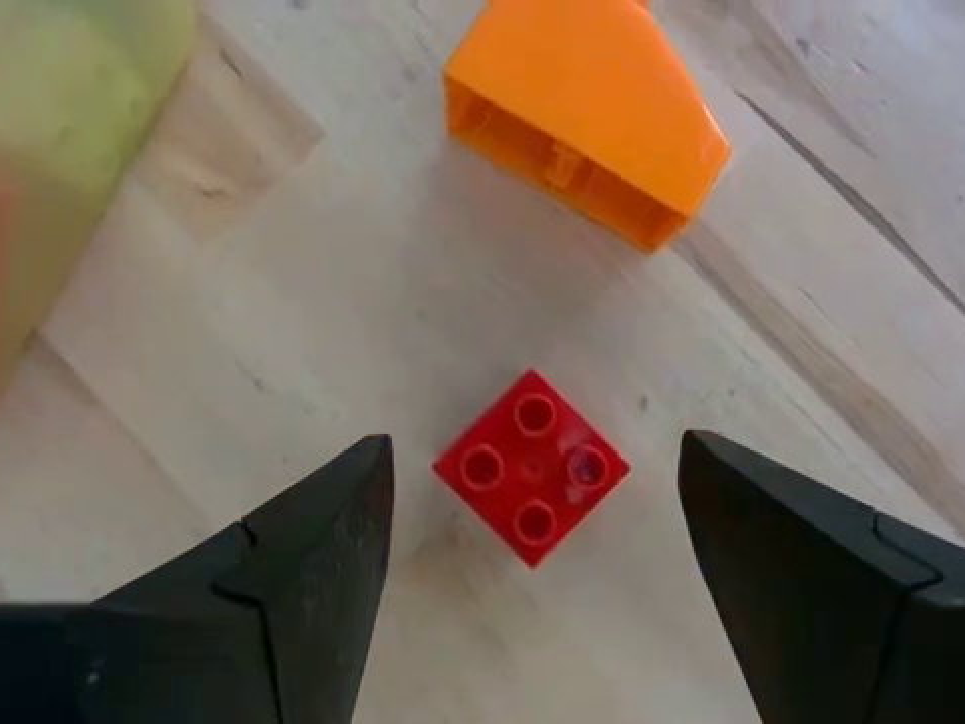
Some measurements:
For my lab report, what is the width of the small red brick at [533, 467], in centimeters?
3.2 cm.
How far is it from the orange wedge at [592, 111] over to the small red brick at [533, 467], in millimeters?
78 mm.
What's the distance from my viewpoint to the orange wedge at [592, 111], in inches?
5.6 in.
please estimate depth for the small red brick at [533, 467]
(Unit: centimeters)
14.4 cm.
